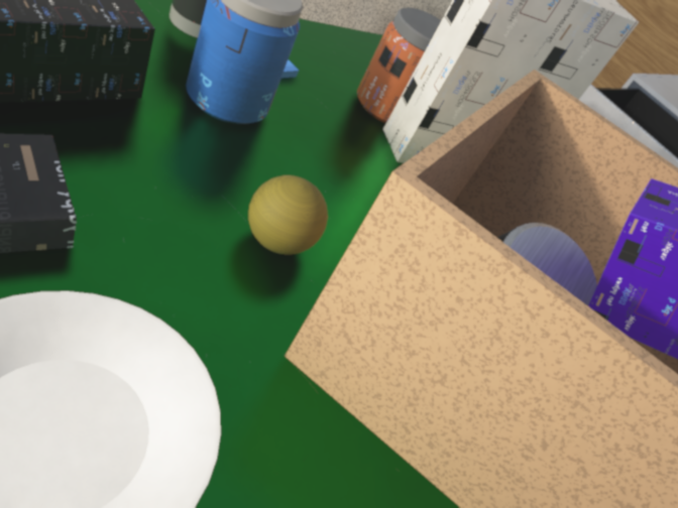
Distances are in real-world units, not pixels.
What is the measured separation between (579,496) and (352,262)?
180mm

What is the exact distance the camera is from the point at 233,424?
0.36m

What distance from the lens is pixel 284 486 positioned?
34.4cm

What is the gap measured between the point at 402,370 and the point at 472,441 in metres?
0.06

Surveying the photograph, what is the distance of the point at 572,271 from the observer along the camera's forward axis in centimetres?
39.8

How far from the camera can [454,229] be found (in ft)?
0.96

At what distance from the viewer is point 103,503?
0.30 meters

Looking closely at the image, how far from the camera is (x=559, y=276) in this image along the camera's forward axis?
1.287ft

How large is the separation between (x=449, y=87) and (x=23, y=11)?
1.205 ft

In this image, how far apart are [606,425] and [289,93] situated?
0.48 meters

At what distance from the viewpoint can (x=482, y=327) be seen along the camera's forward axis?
309 millimetres

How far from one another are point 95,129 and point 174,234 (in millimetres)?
124

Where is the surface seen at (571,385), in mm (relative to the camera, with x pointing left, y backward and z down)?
(-117, -296, 66)

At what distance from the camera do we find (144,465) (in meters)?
0.32

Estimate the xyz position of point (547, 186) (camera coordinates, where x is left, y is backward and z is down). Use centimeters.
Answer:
(-18.3, -51.5, -5.9)

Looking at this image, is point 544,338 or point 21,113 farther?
point 21,113

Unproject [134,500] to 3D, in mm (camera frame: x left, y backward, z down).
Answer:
(104, -300, 125)

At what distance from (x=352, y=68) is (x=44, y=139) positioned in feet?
1.41

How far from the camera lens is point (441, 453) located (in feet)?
1.20
